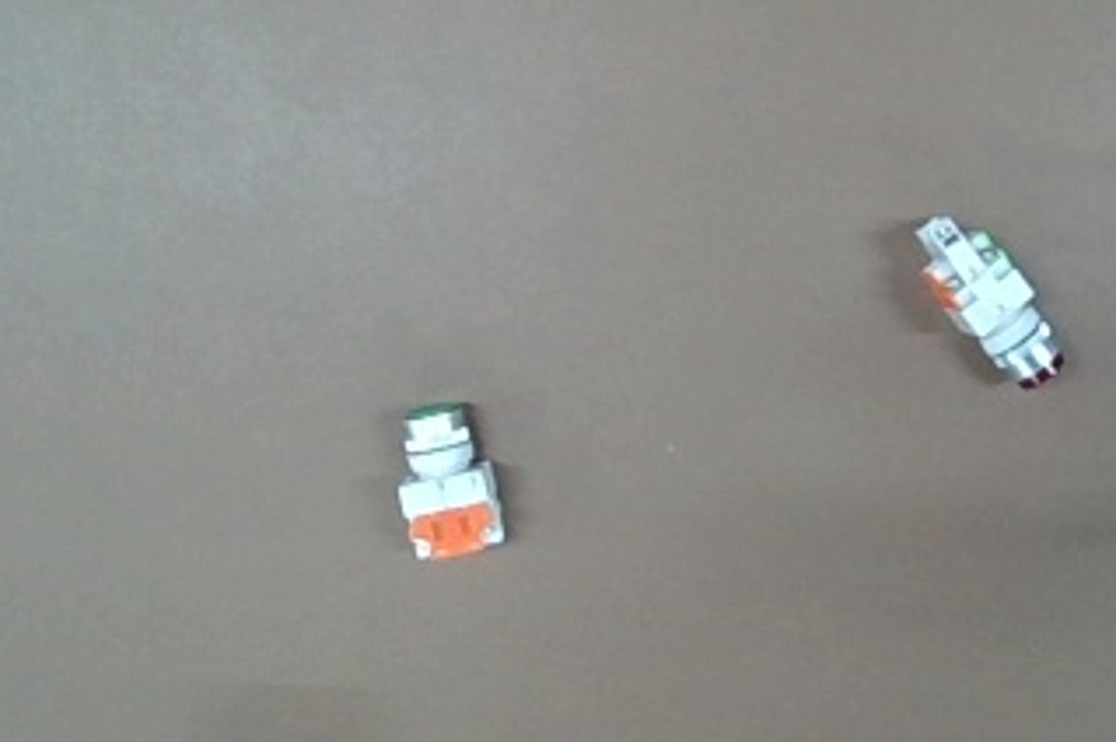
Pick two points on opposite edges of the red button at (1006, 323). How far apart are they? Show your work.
Physical size ≈ 8.4 cm
Endpoints: (931, 222), (1048, 379)
Size in pixels = √((1048 - 931)² + (379 - 222)²) = 196 px
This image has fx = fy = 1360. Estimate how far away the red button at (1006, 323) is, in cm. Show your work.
Distance = focal length · physical size / size in pixels = 1360 · 8.4 / 196 = 58.3 cm
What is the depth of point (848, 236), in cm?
60.6
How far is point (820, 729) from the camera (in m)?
0.622
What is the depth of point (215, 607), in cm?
59.8
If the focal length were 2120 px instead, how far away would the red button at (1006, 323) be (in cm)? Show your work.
Distance = focal length · physical size / size in pixels = 2120 · 8.4 / 196 = 90.9 cm
